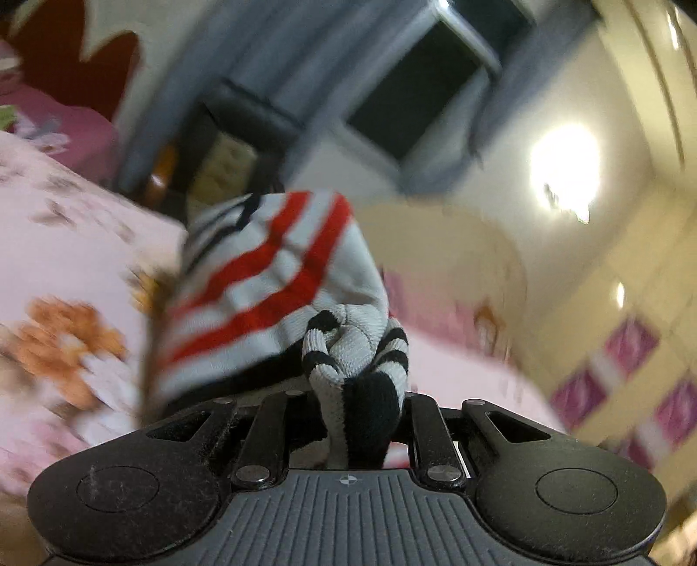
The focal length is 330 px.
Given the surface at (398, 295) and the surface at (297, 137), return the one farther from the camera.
the surface at (398, 295)
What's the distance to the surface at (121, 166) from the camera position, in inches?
43.2 inches
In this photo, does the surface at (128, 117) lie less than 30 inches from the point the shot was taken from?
no
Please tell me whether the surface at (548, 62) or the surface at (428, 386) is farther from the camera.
the surface at (548, 62)
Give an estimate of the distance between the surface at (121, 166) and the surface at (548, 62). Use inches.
85.5 inches
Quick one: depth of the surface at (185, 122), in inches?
41.9 inches
